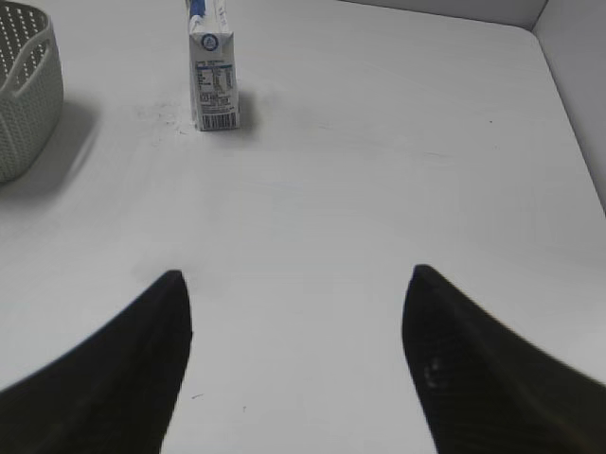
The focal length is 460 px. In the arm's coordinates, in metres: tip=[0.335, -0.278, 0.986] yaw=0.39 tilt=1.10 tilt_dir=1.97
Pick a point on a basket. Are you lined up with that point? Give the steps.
Basket: pixel (27, 85)
Spot straight below the gripper: below the picture
Offset right in the picture ≈ -0.203 m
Offset up in the picture ≈ 0.242 m
Picture right, in the arm's axes = (cos(yaw), sin(yaw)) = (cos(0.39), sin(0.39)) = (0.925, 0.380)
Picture up, in the arm's axes = (-sin(yaw), cos(yaw)) = (-0.380, 0.925)
Move = offset right * picture right + offset up * picture up = -0.203 * (0.925, 0.380) + 0.242 * (-0.380, 0.925) = (-0.280, 0.147) m
Goal = tip + move = (0.335, -0.278) + (-0.280, 0.147) = (0.055, -0.131) m
Distance to move = sqrt((-0.280)^2 + 0.147^2) = 0.316 m
Lined up (within 0.02 m)? 0.316 >= 0.02, so no
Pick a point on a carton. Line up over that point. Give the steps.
Carton: pixel (213, 79)
Spot straight below the gripper: below the picture
Offset right in the picture ≈ -0.073 m
Offset up in the picture ≈ 0.291 m
Picture right, in the arm's axes = (cos(yaw), sin(yaw)) = (cos(0.39), sin(0.39)) = (0.925, 0.380)
Picture up, in the arm's axes = (-sin(yaw), cos(yaw)) = (-0.380, 0.925)
Move = offset right * picture right + offset up * picture up = -0.073 * (0.925, 0.380) + 0.291 * (-0.380, 0.925) = (-0.178, 0.241) m
Goal = tip + move = (0.335, -0.278) + (-0.178, 0.241) = (0.157, -0.037) m
Distance to move = sqrt((-0.178)^2 + 0.241^2) = 0.300 m
Already lined up (within 0.02 m)? 0.300 >= 0.02, so no
